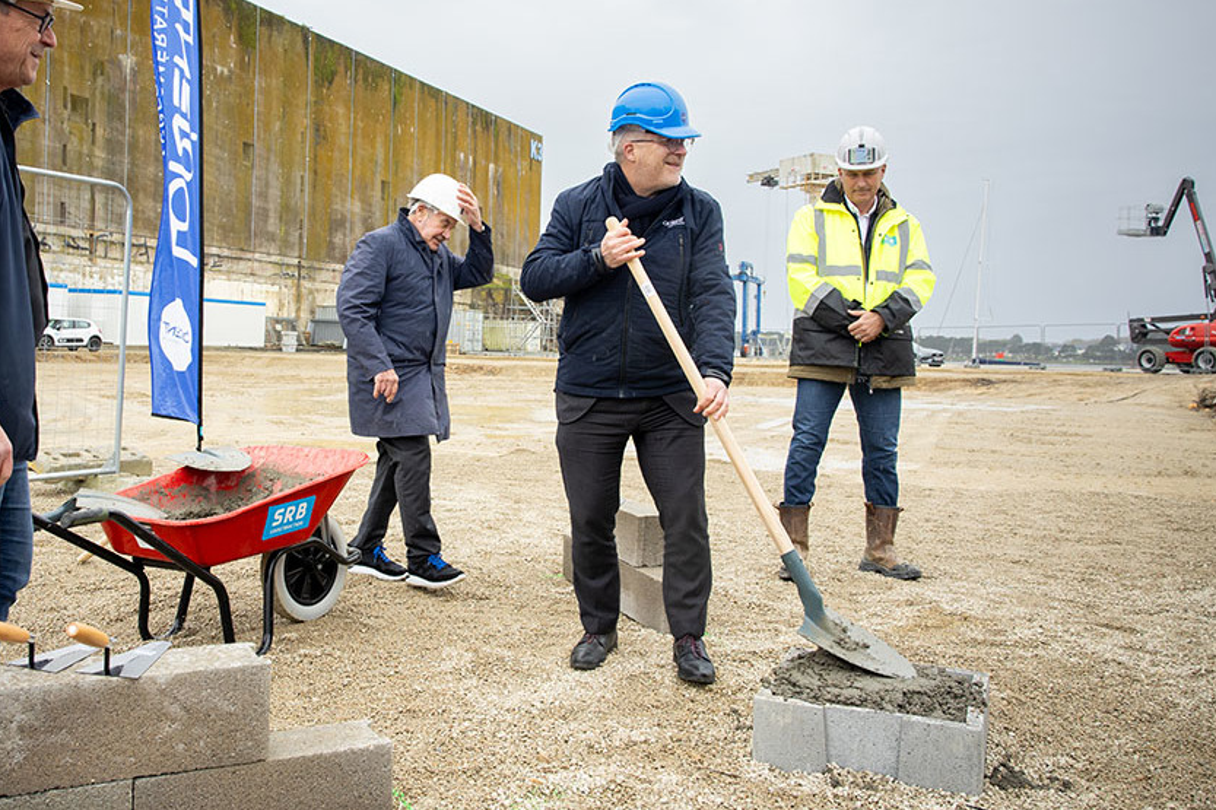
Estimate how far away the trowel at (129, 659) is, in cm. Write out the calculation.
Opposite edges: (65, 628), (166, 651)
Actual span ~ 20.1 cm
Apparent span = sqrt((166 - 65)**2 + (651 - 628)**2) = 104 px
Focal length ~ 940 px
Distance = focal length * actual span / apparent span = 940 * 20.1 / 104 = 181.7 cm
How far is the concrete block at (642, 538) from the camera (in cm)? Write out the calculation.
Opposite edges: (638, 502), (638, 567)
Actual span ~ 26.0 cm
Apparent span = 567 - 502 = 65 px
Distance = focal length * actual span / apparent span = 940 * 26.0 / 65 = 376.0 cm
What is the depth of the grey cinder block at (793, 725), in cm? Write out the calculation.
Opposite edges: (789, 699), (789, 771)
Actual span ~ 17.8 cm
Apparent span = 771 - 699 = 72 px
Distance = focal length * actual span / apparent span = 940 * 17.8 / 72 = 232.4 cm
